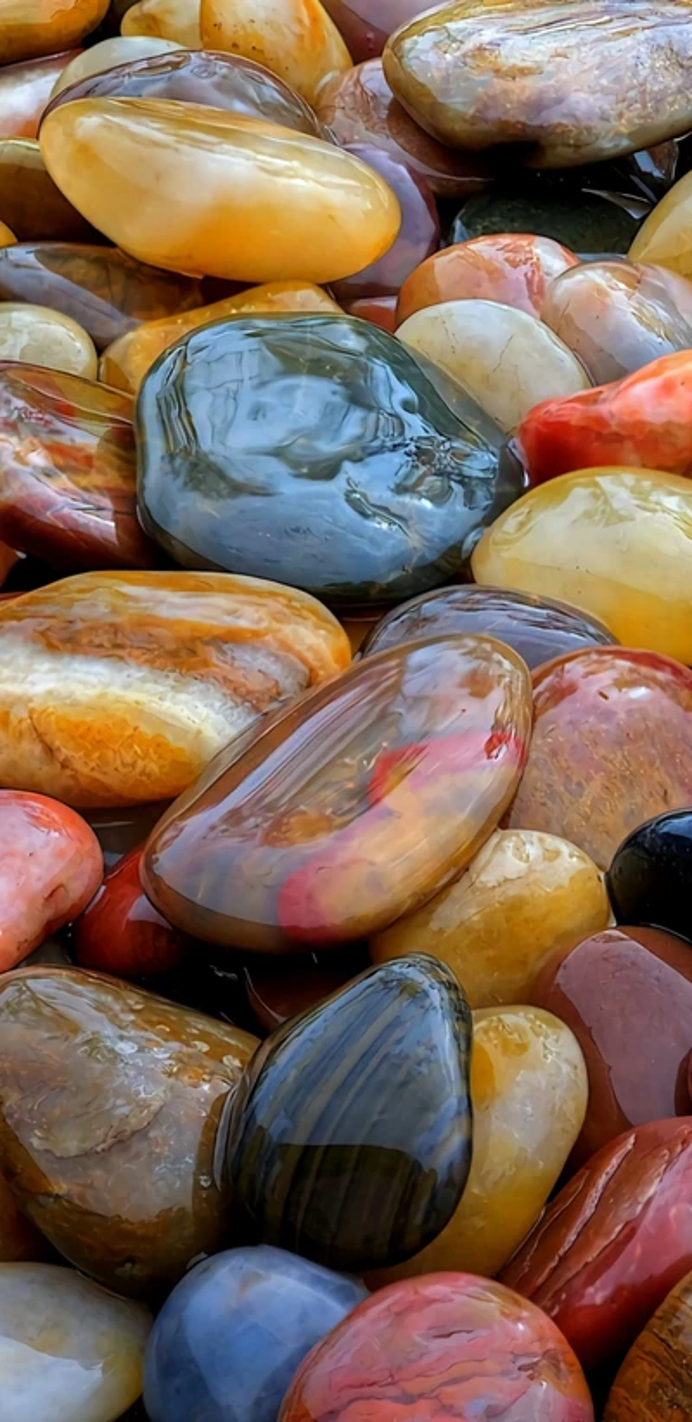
the black glossy stone @ x=317, y=457 span: 48mm
the yellow polished pebble @ x=218, y=189 camera depth: 279mm
longest side of the yellow polished pebble @ x=218, y=189: 51mm
range to the black glossy stone @ x=317, y=457: 254mm
